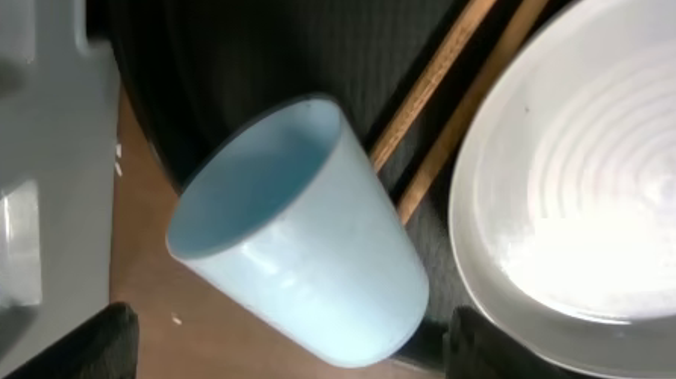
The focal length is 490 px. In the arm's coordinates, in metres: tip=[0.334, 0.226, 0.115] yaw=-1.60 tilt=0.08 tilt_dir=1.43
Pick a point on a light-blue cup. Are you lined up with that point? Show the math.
Light-blue cup: at (300, 235)
Spot straight below the gripper: (302, 204)
Offset right in the picture ≈ 0.000 m
Offset up in the picture ≈ -0.010 m
Picture right, in the arm's axes = (cos(yaw), sin(yaw)) = (cos(-1.60), sin(-1.60)) = (-0.029, -1.000)
Picture up, in the arm's axes = (-sin(yaw), cos(yaw)) = (1.000, -0.029)
Move = offset right · picture right + offset up · picture up = 0.000 · (-0.029, -1.000) + (-0.010) · (1.000, -0.029) = (-0.010, 0.000) m
Goal = tip + move = (0.334, 0.226) + (-0.010, 0.000) = (0.324, 0.226) m
Length of the move = √((-0.010)² + 0.000²) = 0.010 m
Lined up (within 0.02 m)? 0.010 < 0.02, so yes
